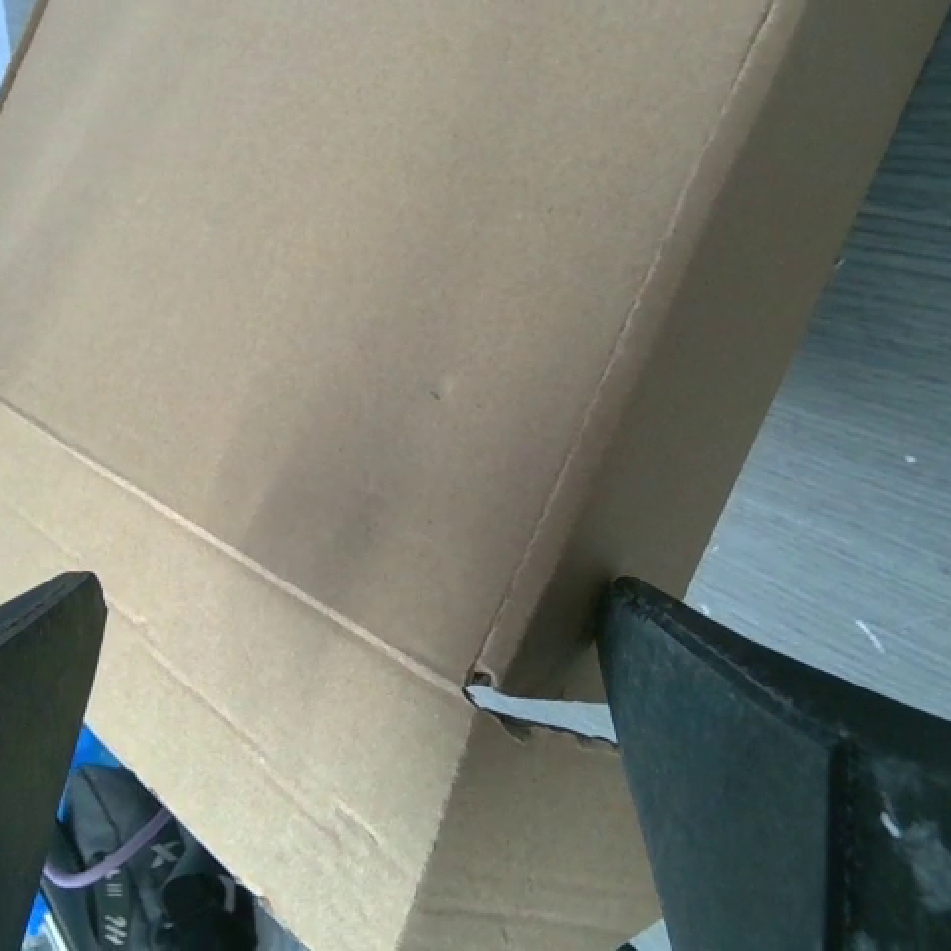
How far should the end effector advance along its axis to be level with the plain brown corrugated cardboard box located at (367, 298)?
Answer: It's 5 centimeters.
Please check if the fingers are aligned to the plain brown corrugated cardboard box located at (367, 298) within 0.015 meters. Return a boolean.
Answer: False
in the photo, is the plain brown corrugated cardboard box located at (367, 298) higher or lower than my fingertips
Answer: The plain brown corrugated cardboard box located at (367, 298) is higher in the photo.
